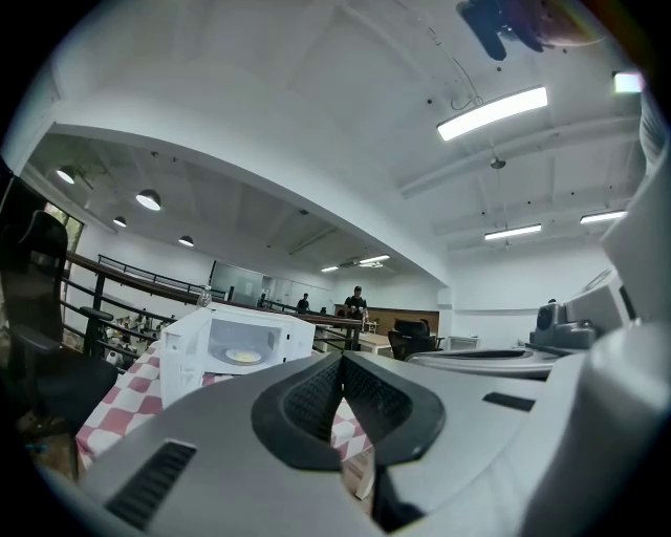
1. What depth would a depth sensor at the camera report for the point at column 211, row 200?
Approximately 3.65 m
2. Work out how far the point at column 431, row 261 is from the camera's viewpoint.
Approximately 3.36 m
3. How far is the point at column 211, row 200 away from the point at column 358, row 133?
Approximately 4.29 m
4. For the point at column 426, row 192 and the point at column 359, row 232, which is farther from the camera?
The point at column 426, row 192
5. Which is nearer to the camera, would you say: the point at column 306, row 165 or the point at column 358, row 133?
The point at column 306, row 165
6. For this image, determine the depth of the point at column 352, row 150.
Approximately 2.12 m
